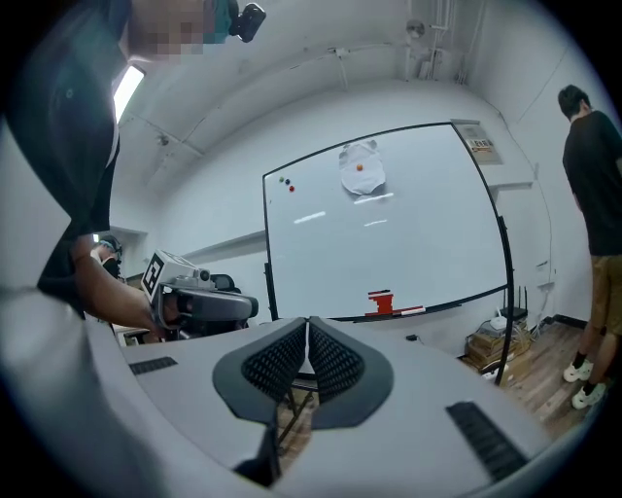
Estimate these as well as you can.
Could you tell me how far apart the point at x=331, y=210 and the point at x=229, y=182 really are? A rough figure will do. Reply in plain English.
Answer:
I get 146 cm.
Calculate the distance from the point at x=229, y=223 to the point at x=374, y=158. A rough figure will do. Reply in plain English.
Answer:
About 143 cm apart.
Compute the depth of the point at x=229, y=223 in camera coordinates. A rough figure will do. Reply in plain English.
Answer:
About 143 cm.
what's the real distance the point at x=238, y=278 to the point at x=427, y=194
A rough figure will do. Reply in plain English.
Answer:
162 cm
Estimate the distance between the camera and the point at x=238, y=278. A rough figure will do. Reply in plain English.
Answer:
140 cm from the camera.
